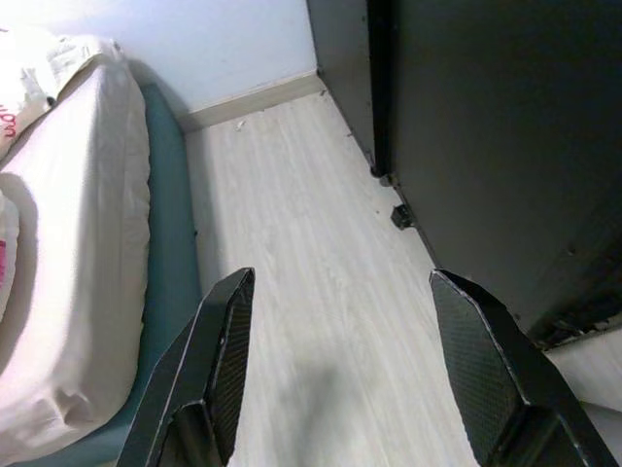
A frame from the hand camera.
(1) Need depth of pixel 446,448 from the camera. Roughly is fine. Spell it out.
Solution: six hundred eighty-seven millimetres
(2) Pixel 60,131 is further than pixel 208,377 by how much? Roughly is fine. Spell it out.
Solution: six hundred sixty-nine millimetres
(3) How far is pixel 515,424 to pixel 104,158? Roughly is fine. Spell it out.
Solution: seven hundred eighty-four millimetres
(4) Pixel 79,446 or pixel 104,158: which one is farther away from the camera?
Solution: pixel 104,158
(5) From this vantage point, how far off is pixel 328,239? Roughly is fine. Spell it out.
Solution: nine hundred sixty-six millimetres
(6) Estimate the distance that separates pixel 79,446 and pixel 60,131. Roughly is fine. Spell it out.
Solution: five hundred thirty-two millimetres
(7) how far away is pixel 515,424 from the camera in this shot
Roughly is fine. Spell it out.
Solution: seventy millimetres
